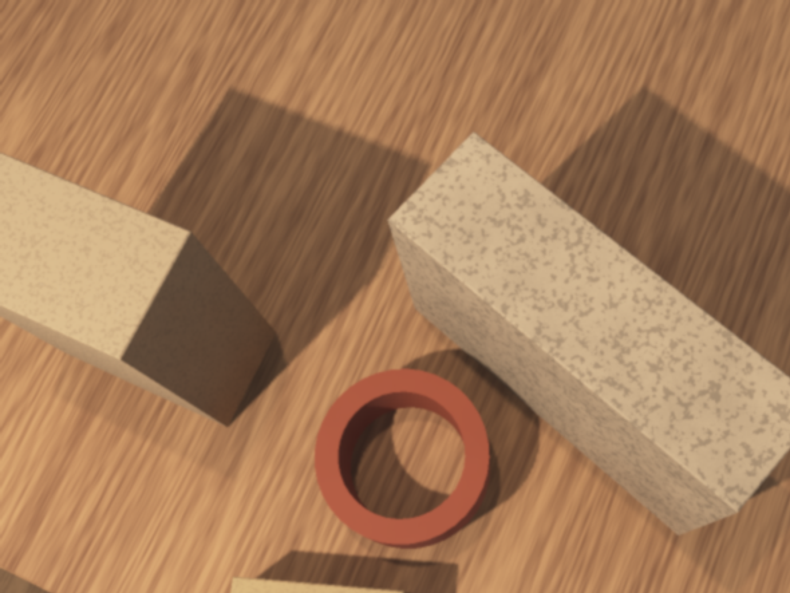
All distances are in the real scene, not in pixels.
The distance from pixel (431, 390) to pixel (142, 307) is 7.3 inches.
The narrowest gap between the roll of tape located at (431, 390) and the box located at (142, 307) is 2.7 inches.
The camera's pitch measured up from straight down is 20°.
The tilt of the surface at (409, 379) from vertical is 90°.
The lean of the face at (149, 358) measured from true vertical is 0°.
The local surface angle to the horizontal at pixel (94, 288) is 0°.
